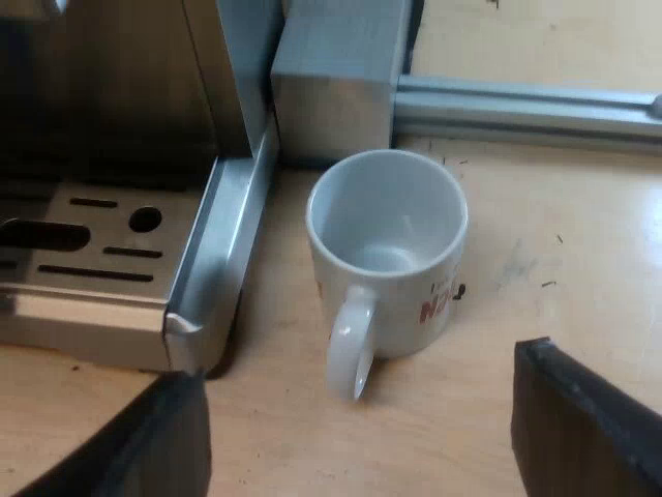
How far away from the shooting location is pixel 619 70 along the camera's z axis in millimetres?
497

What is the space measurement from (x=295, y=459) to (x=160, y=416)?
0.872 feet

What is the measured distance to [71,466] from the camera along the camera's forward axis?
8.2 cm

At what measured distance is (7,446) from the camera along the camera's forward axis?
0.36 m

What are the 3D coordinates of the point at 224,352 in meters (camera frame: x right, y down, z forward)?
(-0.070, 0.056, 0.384)

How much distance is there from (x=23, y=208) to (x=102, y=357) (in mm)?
102

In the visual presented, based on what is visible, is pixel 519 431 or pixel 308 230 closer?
pixel 519 431

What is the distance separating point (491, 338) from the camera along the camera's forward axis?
382mm

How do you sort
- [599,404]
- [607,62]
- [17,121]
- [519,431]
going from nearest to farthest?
[599,404]
[519,431]
[17,121]
[607,62]

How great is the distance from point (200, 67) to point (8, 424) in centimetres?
23.0

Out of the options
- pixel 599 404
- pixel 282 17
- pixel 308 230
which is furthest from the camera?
pixel 282 17

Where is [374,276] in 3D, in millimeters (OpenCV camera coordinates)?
(16, 8, 299)

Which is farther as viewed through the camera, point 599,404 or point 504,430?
point 504,430

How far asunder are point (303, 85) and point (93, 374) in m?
0.22

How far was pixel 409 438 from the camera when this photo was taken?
1.154 feet

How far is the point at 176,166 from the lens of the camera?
0.39 meters

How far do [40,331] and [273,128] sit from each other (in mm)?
190

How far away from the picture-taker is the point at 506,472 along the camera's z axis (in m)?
0.34

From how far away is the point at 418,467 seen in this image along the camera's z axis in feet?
1.13

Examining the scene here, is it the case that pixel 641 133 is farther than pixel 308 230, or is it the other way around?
pixel 641 133

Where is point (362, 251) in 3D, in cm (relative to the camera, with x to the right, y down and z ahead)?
(1.4, -0.5, 39.8)

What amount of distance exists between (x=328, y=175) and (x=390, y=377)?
126 mm

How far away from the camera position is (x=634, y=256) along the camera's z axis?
407 mm
